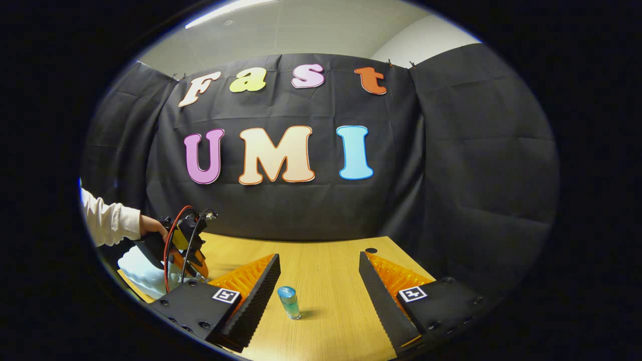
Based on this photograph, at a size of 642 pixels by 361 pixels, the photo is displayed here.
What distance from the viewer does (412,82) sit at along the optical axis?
78.8 cm

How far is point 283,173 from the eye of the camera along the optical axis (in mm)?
713

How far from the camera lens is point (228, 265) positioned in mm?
474

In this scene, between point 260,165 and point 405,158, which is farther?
point 405,158

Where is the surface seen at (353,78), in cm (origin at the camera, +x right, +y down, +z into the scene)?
(20.0, -75.4, 76.9)

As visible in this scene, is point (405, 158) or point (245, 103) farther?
point (405, 158)

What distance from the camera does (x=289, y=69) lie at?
0.723 metres

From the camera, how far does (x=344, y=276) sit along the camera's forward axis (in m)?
0.474

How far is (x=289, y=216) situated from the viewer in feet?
2.379

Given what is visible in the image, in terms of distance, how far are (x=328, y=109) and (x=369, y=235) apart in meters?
0.788

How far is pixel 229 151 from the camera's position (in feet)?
2.190

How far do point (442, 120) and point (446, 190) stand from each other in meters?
0.455

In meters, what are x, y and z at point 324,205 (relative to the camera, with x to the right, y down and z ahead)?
(0.017, 0.104, 0.741)

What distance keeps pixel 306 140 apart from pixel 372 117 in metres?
0.398

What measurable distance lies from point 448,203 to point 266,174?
94.7 centimetres

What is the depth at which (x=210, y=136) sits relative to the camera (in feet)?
2.062

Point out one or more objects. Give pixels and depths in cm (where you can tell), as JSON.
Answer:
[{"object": "small bottle", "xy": [290, 303], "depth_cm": 23.1}, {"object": "suitcase", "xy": [143, 273]}]
